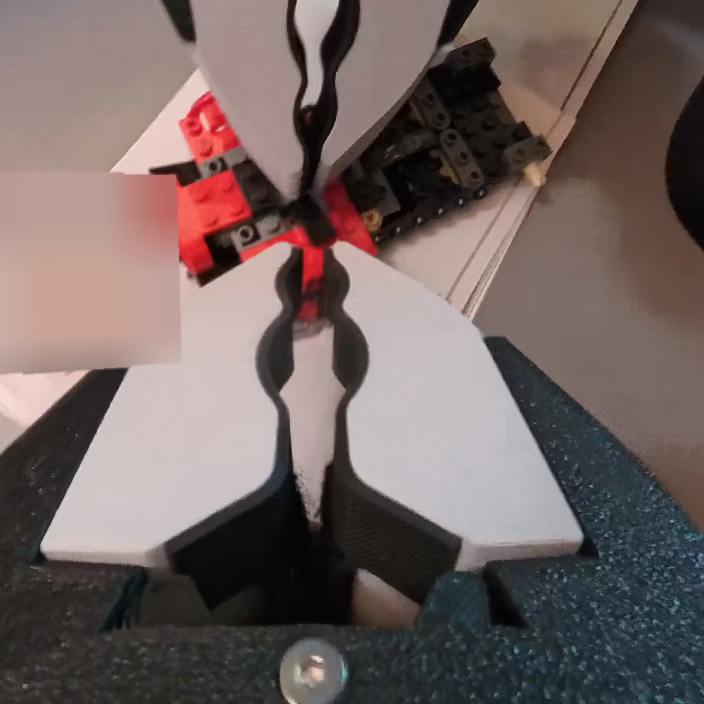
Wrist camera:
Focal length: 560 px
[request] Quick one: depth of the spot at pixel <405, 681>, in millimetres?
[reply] about 54 millimetres
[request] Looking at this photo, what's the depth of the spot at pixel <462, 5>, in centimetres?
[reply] about 11.9 centimetres
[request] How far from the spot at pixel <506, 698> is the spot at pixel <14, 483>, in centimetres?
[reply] about 6.1 centimetres
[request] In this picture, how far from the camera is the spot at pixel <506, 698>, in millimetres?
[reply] about 53 millimetres
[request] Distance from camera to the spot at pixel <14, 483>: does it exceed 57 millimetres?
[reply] yes
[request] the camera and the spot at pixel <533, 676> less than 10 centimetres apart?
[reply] yes
